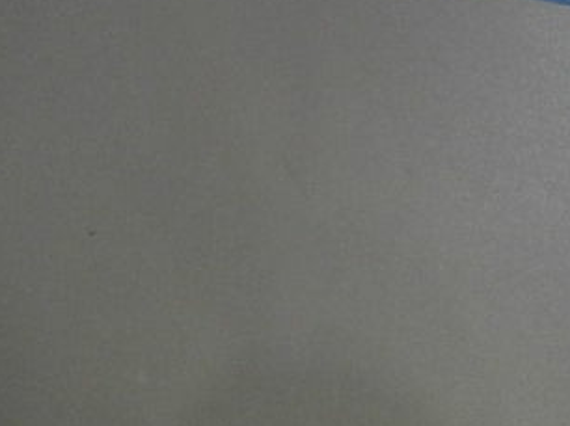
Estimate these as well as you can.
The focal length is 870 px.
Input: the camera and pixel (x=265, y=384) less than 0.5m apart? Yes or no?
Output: yes
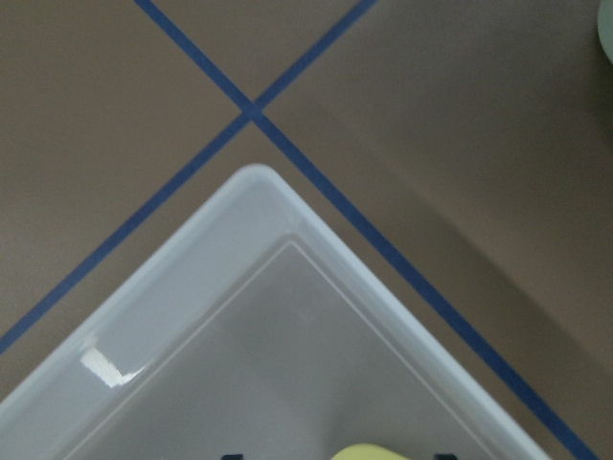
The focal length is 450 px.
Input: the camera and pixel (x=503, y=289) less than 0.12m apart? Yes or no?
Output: no
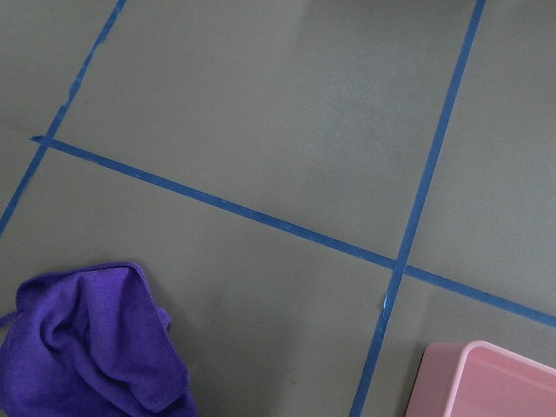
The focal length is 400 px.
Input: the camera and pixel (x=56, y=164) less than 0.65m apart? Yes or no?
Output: yes
